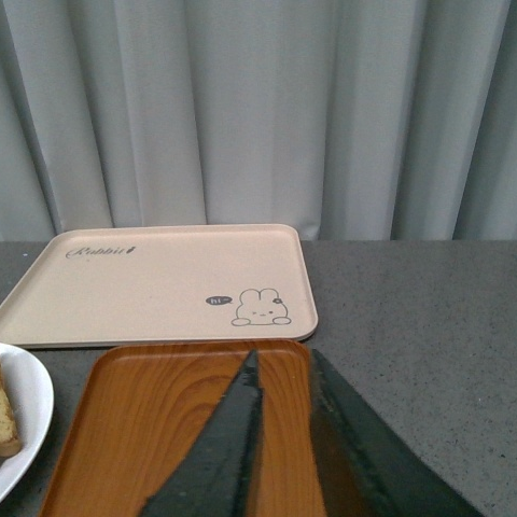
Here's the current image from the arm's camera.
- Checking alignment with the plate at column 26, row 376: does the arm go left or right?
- left
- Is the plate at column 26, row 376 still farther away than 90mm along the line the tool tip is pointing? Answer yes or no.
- yes
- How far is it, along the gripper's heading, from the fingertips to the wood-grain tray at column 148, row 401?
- 20.2cm
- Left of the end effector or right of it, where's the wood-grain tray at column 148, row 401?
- left
